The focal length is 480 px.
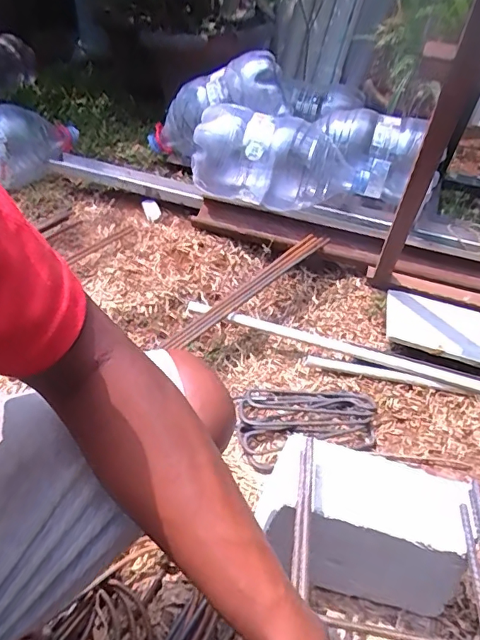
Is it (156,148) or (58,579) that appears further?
(156,148)

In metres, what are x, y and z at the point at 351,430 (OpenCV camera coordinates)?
(0.218, 0.216, 0.947)

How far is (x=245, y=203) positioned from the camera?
1463 mm

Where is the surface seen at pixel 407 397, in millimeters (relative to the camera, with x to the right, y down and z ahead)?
(353, 162, 1018)

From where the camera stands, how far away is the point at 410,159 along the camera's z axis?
1492 millimetres

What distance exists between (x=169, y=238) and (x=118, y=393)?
114.4 cm

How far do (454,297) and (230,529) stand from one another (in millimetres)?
1099

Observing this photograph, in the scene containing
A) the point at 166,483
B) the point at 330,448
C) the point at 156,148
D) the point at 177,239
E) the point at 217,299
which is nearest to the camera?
the point at 166,483

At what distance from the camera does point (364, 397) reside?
1004 millimetres

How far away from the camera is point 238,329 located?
1.219m

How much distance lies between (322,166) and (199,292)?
57.3 cm

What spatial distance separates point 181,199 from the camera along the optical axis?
5.097ft

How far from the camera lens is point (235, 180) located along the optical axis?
4.817 ft

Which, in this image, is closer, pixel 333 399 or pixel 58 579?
pixel 58 579

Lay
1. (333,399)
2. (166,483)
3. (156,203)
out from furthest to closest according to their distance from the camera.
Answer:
(156,203) > (333,399) > (166,483)

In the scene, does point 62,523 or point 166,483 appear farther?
point 62,523

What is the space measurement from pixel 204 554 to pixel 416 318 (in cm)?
98.9

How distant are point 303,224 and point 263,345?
42.2 centimetres

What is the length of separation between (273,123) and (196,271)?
1.658 feet

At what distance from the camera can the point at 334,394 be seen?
1013 mm

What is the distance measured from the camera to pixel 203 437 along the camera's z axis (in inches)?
14.12

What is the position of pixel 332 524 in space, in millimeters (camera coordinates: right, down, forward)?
(110, 241, 579)

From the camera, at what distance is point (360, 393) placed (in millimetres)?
1017
